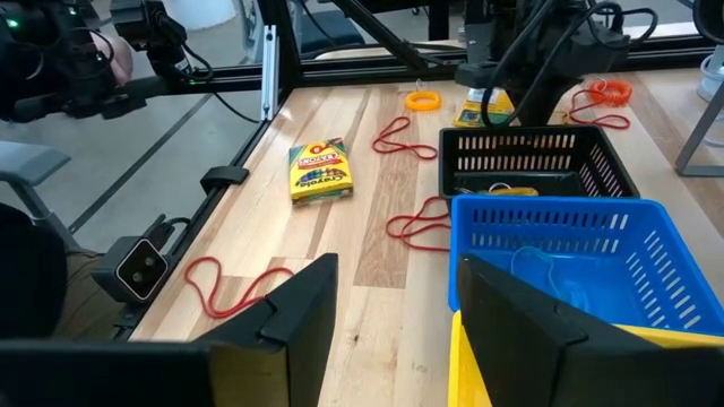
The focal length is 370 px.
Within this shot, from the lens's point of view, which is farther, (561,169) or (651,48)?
(651,48)

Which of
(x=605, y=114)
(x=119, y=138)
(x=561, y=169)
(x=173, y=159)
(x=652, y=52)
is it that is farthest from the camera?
(x=119, y=138)

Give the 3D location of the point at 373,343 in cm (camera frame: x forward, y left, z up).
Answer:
(28.3, -0.9, -10.7)

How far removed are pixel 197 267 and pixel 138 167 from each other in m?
2.10

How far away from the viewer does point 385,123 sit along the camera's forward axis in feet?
1.71

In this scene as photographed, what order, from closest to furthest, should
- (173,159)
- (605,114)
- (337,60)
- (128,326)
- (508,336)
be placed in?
(508,336) → (128,326) → (605,114) → (337,60) → (173,159)

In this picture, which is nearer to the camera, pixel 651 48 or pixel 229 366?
pixel 229 366

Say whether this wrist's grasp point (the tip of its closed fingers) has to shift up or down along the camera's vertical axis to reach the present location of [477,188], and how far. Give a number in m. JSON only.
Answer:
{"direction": "up", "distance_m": 0.036}

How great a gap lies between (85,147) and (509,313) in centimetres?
301.3

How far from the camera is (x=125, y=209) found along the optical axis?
1847 millimetres

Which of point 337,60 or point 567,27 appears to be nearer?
point 567,27

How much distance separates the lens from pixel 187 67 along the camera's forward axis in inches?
27.13

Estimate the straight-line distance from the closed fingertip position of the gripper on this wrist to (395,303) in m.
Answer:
0.21

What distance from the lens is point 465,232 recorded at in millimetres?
321

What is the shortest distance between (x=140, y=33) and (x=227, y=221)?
0.43 metres

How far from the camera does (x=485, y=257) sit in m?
0.33

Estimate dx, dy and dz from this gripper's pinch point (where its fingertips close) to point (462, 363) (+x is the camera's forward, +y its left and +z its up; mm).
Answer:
(102, -47, -73)

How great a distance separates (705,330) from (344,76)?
556 mm

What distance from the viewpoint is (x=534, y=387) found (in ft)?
0.22

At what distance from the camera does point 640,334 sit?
0.662 ft

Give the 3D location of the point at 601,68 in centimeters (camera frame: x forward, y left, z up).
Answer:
(33.3, -21.8, 12.5)

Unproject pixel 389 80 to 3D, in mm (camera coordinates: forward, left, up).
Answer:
(612, -46, 207)

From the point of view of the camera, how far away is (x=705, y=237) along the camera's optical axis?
0.31 metres

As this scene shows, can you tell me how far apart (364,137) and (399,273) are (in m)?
0.23

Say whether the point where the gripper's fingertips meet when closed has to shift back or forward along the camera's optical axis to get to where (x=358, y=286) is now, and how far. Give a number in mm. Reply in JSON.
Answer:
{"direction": "forward", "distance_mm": 214}

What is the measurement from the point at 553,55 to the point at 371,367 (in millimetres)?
318

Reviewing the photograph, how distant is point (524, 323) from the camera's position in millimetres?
68
